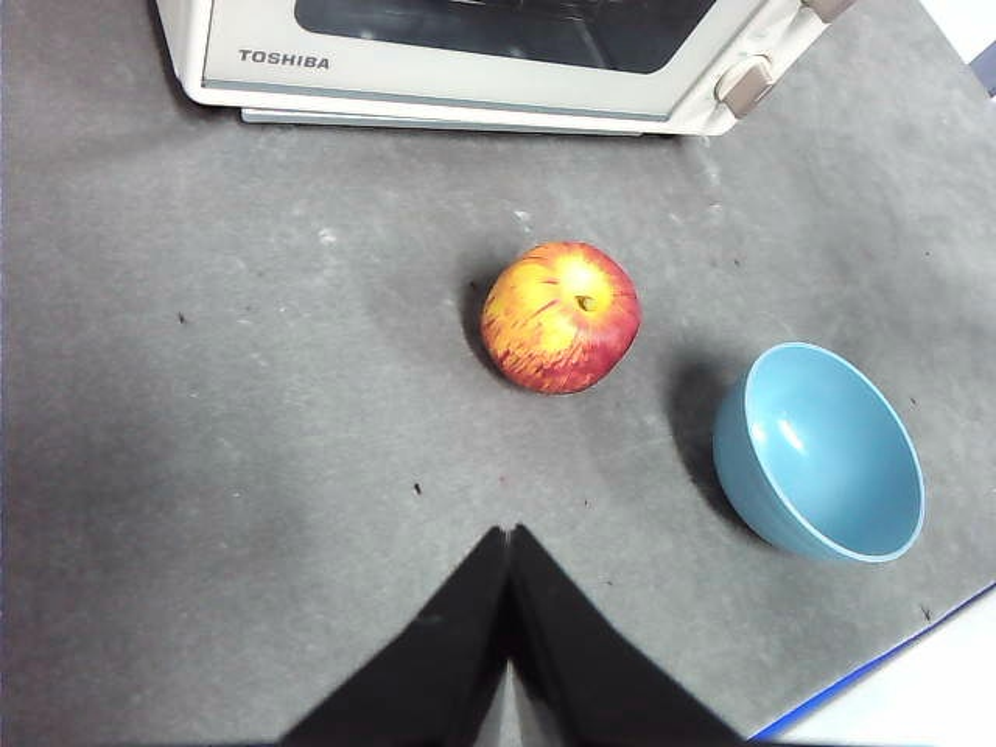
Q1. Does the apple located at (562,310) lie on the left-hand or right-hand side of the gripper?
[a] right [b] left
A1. a

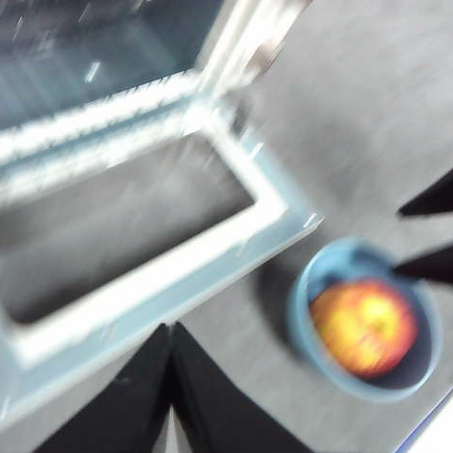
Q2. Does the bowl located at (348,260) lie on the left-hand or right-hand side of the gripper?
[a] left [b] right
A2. b

